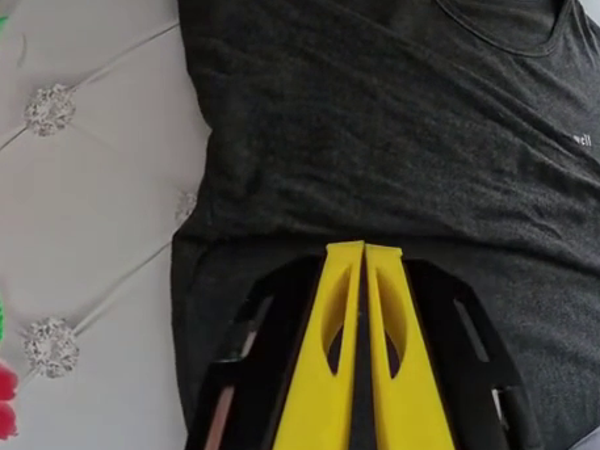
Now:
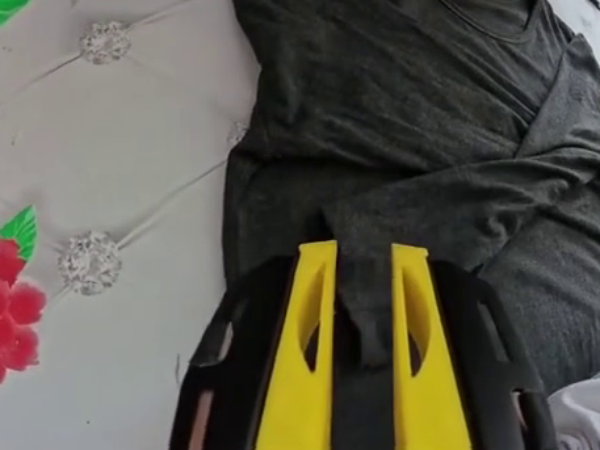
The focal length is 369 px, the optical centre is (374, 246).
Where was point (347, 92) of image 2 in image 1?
[312, 147]
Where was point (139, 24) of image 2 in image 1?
[83, 84]
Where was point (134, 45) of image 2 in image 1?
[78, 110]
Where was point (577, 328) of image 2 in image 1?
[582, 391]
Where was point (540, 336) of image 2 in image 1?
[534, 403]
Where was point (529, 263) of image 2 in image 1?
[531, 323]
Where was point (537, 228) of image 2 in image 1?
[544, 281]
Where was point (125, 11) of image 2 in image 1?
[69, 69]
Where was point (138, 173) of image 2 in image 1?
[88, 258]
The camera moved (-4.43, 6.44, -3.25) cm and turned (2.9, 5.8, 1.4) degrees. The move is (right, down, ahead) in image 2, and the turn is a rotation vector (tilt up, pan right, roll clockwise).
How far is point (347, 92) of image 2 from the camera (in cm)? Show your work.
In image 1: (312, 147)
Lens distortion: too large to triangulate
Depth by eye ≈ 26.2 cm
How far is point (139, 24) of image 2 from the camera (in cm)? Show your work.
In image 1: (83, 84)
Lens distortion: too large to triangulate
Depth by eye ≈ 20.1 cm
